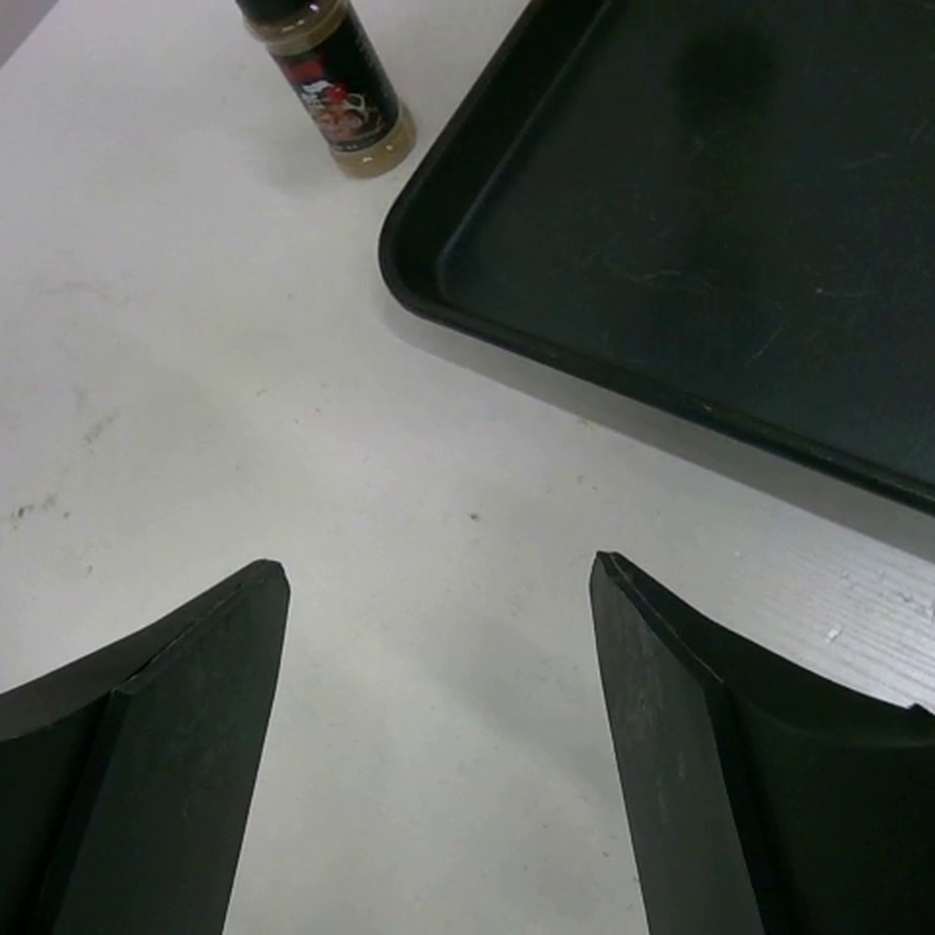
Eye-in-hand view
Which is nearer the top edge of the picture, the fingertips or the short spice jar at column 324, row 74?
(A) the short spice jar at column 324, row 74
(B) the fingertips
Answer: (A)
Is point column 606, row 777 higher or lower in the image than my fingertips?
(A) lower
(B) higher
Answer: (A)
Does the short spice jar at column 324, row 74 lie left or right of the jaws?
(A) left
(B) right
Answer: (A)
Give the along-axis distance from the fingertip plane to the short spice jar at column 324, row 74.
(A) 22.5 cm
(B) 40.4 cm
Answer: (A)
